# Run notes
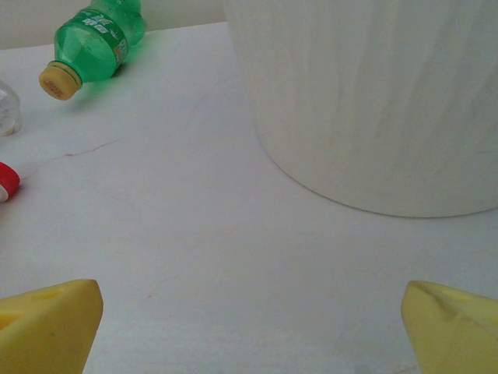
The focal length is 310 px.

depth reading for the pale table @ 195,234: 19.4 cm.
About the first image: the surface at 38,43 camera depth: 44.8 cm.
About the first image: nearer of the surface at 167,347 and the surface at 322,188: The surface at 167,347.
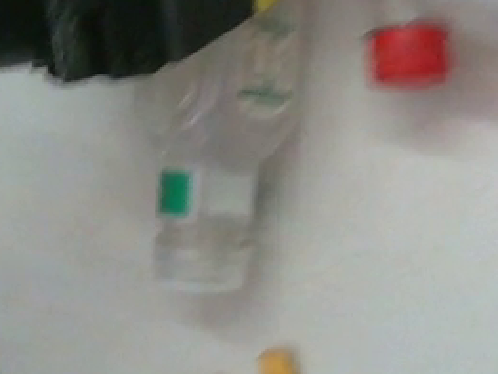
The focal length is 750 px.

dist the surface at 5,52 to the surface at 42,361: 22.7 cm.
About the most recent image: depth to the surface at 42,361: 43.1 cm.
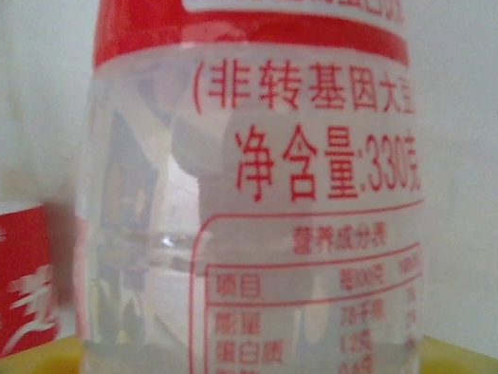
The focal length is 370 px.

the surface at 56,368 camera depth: 7.0 cm.
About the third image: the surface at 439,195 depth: 10.9 cm.
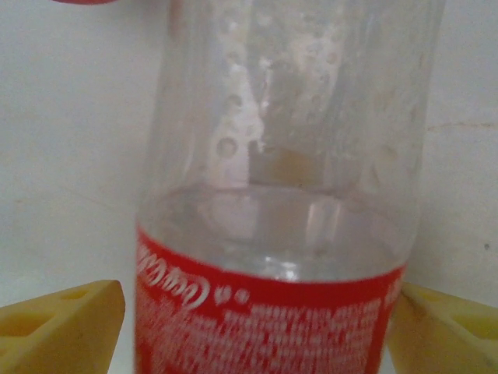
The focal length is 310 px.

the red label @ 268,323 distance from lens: 5.3 cm.
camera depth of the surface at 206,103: 10.4 cm.
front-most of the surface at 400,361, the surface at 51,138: The surface at 400,361.
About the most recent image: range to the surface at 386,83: 9.0 cm.
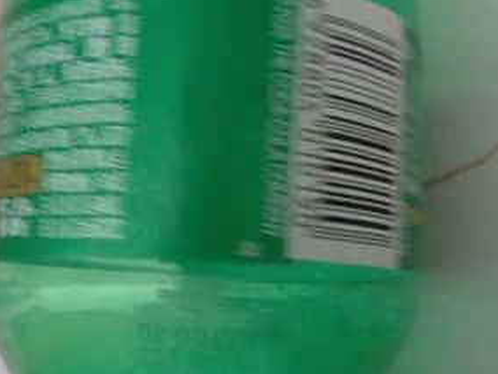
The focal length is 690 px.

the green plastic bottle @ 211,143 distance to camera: 7.5 cm.
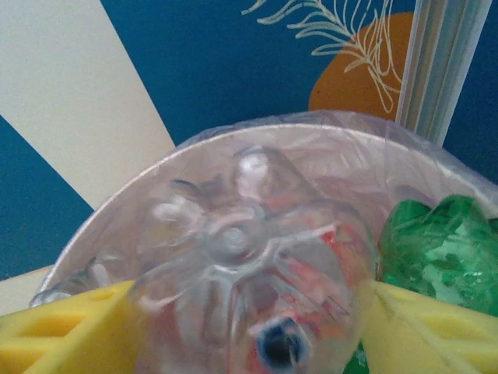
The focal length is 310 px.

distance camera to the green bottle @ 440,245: 11.4 cm.
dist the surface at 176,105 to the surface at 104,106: 6.4 cm.
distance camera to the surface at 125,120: 28.7 cm.
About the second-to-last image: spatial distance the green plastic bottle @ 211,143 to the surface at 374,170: 2.1 cm.
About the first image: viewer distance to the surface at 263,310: 15.8 cm.
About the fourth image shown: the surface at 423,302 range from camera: 7.5 cm.
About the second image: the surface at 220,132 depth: 30.7 cm.
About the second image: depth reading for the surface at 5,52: 25.7 cm.
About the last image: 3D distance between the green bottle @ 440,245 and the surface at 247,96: 22.6 cm.
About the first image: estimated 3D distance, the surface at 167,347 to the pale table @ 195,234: 6.5 cm.
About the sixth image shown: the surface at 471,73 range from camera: 27.9 cm.
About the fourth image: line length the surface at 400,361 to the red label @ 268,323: 5.4 cm.
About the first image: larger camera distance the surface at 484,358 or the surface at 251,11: The surface at 251,11.
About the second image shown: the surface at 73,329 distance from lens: 41.7 cm.
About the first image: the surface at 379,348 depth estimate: 13.9 cm.
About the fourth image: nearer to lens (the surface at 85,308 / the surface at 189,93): The surface at 85,308.
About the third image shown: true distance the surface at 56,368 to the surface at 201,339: 4.0 cm.
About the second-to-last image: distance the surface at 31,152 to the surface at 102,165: 1.1 cm.
